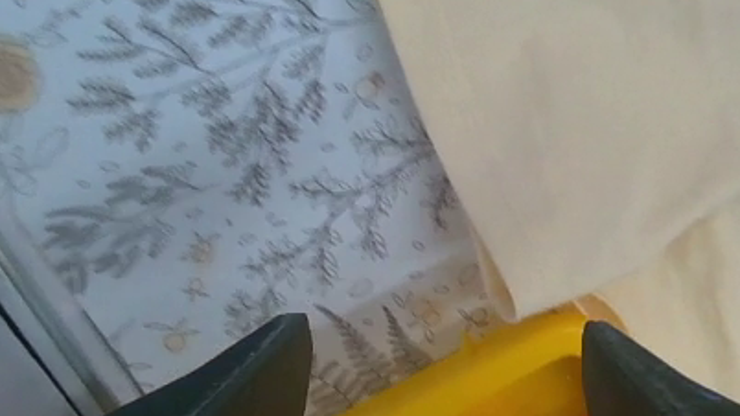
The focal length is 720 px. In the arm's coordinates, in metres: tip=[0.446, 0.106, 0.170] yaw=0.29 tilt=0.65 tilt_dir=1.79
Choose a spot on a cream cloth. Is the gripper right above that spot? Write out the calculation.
Cream cloth: pixel (735, 98)
Where the gripper would land: (428, 207)
Offset right in the image ≈ 0.123 m
Offset up in the image ≈ 0.045 m
Image right, in the arm's axes = (cos(yaw), sin(yaw)) = (cos(0.29), sin(0.29)) = (0.958, 0.286)
Image up, in the arm's axes = (-sin(yaw), cos(yaw)) = (-0.286, 0.958)
Move = offset right * image right + offset up * image up = 0.123 * (0.958, 0.286) + 0.045 * (-0.286, 0.958) = (0.105, 0.078) m
New position = tip + move = (0.446, 0.106) + (0.105, 0.078) = (0.551, 0.184) m
Distance to move = sqrt(0.105^2 + 0.078^2) = 0.131 m
Lined up (within 0.02 m)? 0.131 >= 0.02, so no
